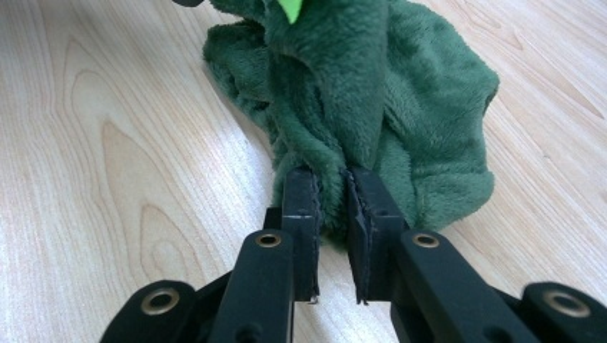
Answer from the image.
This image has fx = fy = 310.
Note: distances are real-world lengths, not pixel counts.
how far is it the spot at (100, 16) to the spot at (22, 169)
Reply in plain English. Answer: Straight line: 11.5 centimetres.
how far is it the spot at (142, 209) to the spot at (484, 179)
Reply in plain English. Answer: Straight line: 15.8 centimetres.
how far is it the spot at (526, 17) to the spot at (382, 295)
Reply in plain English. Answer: Straight line: 28.3 centimetres.
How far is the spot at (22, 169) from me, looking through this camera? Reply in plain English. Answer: Approximately 15.0 centimetres.
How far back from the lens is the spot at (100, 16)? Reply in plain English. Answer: It's about 20.3 centimetres away.
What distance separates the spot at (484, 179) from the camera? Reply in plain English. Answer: I'd estimate 13.8 centimetres.
